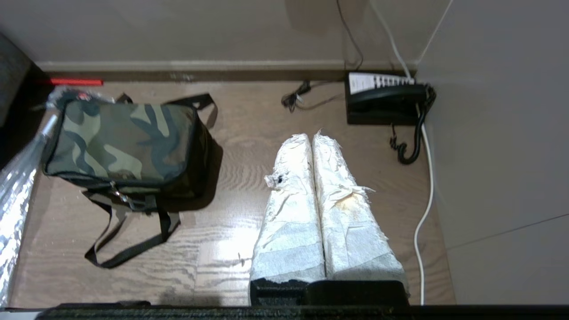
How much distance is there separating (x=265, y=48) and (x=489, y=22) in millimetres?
518

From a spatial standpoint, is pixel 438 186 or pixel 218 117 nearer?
pixel 438 186

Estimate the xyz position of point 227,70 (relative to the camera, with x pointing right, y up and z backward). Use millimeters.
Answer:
(-174, 275, -868)

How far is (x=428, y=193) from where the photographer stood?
0.743m

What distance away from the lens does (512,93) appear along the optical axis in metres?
0.477

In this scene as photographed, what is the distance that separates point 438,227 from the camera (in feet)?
2.311

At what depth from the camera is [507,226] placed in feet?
1.595

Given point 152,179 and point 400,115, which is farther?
point 400,115

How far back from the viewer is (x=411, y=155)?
2.562ft

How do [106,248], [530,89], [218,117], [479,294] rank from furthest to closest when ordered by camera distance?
[218,117], [106,248], [479,294], [530,89]

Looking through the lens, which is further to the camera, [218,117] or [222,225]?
[218,117]

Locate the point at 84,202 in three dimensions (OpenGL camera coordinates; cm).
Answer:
(-53.8, -11.1, -76.4)

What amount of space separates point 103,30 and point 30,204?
50.4 cm

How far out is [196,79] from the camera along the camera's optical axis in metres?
0.900

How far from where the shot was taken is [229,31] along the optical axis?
75.0 cm

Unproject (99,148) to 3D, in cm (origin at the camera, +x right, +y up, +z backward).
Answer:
(-40.9, 2.8, -62.9)

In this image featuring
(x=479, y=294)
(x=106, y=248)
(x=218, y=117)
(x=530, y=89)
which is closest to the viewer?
(x=530, y=89)

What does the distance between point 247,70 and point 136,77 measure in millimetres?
360

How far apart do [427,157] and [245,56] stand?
1.914 feet

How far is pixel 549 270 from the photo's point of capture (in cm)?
40.6

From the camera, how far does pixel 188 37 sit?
768 mm

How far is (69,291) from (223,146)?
0.507 m

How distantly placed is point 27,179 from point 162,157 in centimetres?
46.4
